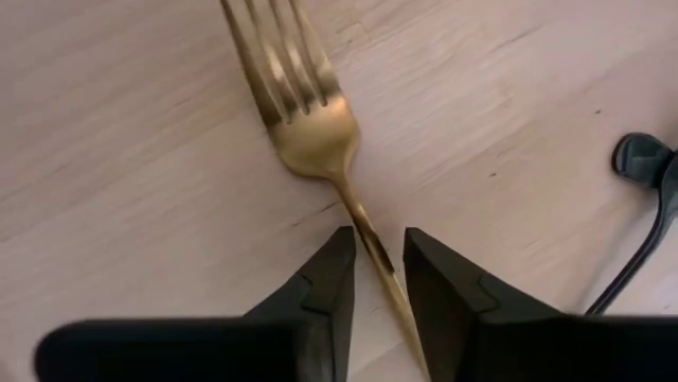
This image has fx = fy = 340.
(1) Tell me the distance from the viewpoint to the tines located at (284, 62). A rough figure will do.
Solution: 90 millimeters
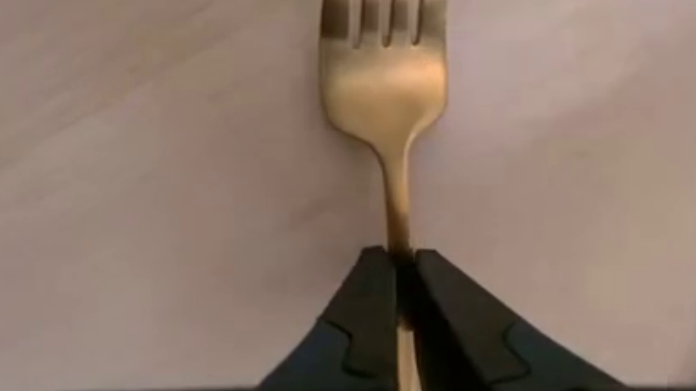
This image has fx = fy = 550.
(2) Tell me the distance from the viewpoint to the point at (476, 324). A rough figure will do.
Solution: 73 millimeters
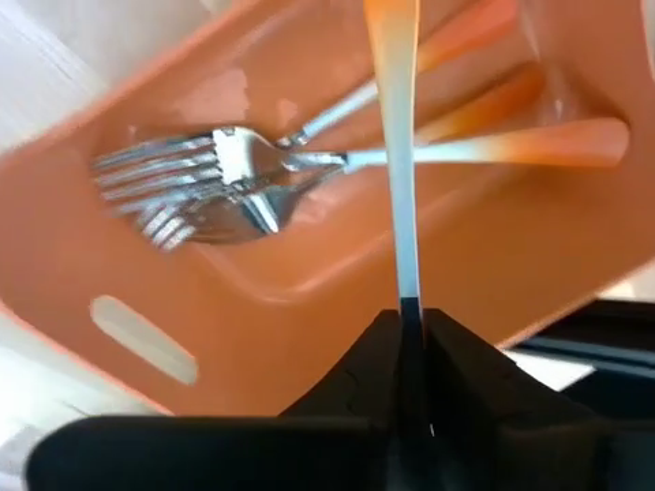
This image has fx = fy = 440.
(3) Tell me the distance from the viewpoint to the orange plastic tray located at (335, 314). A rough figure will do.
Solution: 216 millimeters
